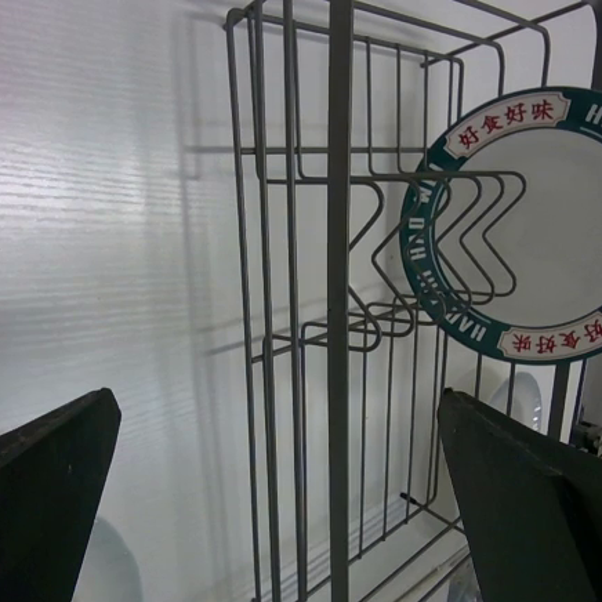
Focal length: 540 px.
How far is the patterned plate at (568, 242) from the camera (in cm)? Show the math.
Real span ≈ 17.7 cm
Edges: (548, 89), (548, 362)
Span in the image = 362 - 89 = 273 px
Depth = focal length · real span / span in the image = 540 · 17.7 / 273 = 35.0 cm
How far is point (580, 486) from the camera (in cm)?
7.8
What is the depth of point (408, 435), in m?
0.469
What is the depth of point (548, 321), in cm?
37.1
